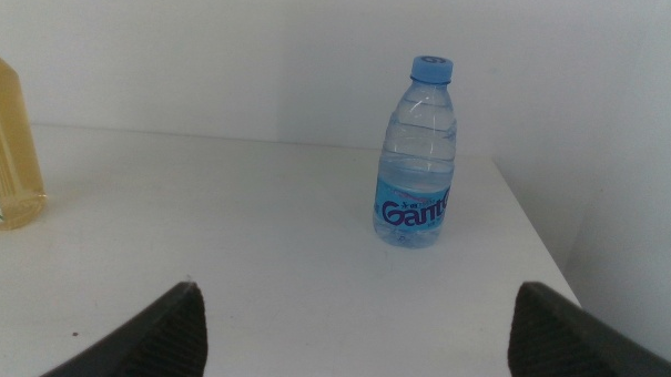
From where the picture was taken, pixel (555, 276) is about 0.432 metres away.
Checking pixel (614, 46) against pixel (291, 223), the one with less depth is pixel (291, 223).
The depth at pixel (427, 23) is 0.563 metres.
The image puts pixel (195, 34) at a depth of 0.568 metres.
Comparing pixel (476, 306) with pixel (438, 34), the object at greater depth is pixel (438, 34).
